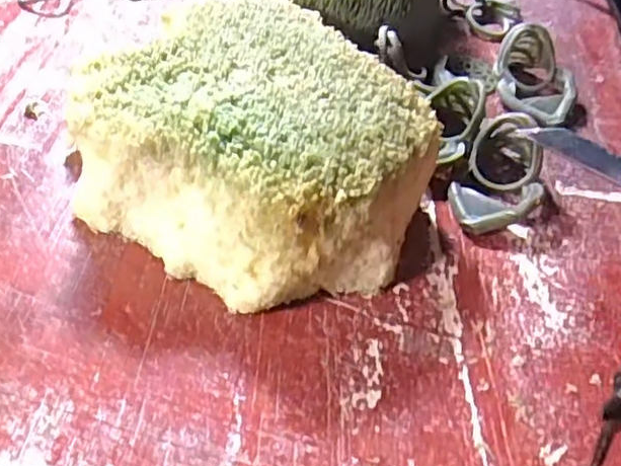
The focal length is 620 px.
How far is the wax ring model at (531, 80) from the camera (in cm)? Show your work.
Edge pixels: (539, 24), (539, 125)
True span ≈ 4.2 cm
Span in the image = 125 - 24 = 101 px
Distance = focal length × true span / span in the image = 620 × 4.2 / 101 = 25.8 cm
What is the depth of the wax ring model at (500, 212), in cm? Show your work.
Edge pixels: (447, 196), (545, 196)
True span ≈ 3.3 cm
Span in the image = 545 - 447 = 98 px
Distance = focal length × true span / span in the image = 620 × 3.3 / 98 = 20.9 cm
